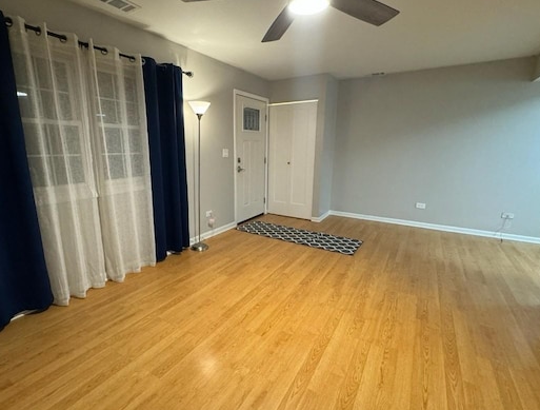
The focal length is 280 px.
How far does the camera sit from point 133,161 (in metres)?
2.70

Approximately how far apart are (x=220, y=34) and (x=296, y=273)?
8.78 feet

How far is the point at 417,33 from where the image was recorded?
3.01m

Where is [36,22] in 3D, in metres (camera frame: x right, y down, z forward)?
(-1.81, -1.40, 1.95)

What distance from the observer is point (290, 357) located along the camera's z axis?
1877 millimetres

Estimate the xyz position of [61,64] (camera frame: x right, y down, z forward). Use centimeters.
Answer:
(-170, -114, 208)

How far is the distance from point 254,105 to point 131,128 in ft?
8.10

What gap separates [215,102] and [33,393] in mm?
3461

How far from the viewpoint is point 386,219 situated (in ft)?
16.9

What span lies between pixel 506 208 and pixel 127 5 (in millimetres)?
5345

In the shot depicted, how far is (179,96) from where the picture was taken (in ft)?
9.89

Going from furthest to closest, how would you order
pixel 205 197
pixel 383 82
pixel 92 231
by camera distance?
pixel 383 82 > pixel 205 197 > pixel 92 231

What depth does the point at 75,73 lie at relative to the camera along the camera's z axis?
84.3 inches

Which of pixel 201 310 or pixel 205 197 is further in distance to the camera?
pixel 205 197

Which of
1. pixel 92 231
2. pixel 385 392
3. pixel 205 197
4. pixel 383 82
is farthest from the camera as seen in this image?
pixel 383 82

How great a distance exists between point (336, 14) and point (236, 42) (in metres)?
1.17

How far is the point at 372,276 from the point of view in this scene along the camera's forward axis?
3.08 meters

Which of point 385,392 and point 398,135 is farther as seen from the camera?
point 398,135

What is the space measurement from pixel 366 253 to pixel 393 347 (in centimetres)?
175

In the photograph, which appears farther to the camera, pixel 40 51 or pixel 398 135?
pixel 398 135

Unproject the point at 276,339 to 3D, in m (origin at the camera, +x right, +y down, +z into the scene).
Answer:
(0.03, 0.99, 2.03)

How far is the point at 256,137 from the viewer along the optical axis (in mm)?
4825

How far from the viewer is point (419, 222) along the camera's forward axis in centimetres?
491
